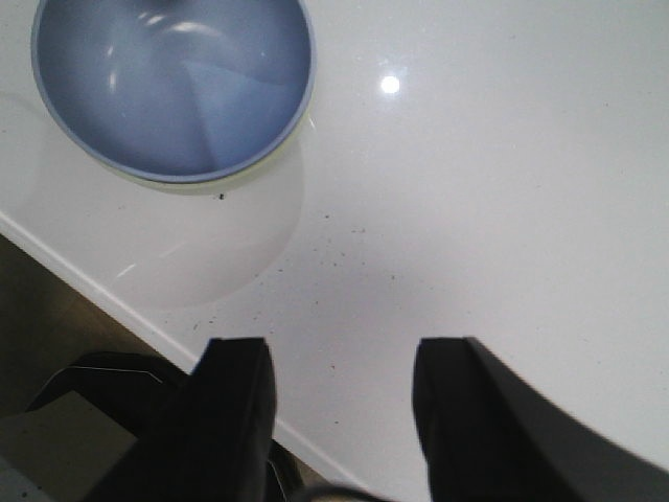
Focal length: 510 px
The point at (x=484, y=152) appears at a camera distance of 32.4 centimetres.
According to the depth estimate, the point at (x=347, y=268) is 30.2 centimetres from the camera.
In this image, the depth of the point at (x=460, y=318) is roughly 29.6 centimetres.
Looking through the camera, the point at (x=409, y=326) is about 29.4 centimetres away.
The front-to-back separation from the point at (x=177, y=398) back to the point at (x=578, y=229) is 22.3 centimetres.
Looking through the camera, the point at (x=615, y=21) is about 35.3 centimetres away.
